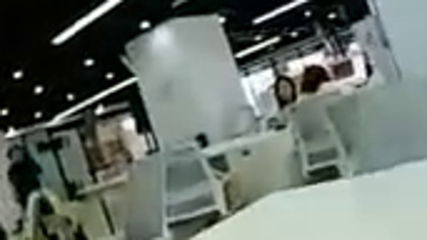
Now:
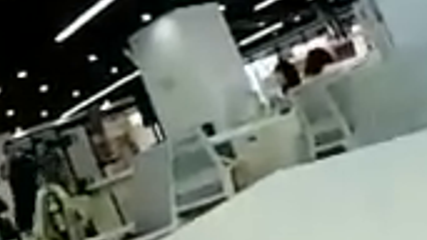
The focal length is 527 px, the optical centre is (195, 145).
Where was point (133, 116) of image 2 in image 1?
[126, 122]
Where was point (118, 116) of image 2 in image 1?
[111, 121]
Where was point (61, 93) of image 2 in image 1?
[55, 95]
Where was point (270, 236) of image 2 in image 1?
out of view
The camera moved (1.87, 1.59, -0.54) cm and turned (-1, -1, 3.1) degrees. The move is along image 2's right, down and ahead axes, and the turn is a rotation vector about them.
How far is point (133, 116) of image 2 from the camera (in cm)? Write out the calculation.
Match in image 1: (126, 122)
Lens distortion: small
Without the rotation = (126, 122) rotated by (1, 1, -3.1) degrees = (134, 116)
Parallax in x = 134 − 133 = 1 px, too small to triangulate
Estimated depth ≈ 527.0 cm
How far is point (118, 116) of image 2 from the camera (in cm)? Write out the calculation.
Match in image 1: (111, 121)
Lens distortion: small
Without the rotation = (111, 121) rotated by (1, 1, -3.1) degrees = (119, 116)
Parallax in x = 119 − 118 = 1 px, too small to triangulate
Estimated depth ≈ 527.2 cm
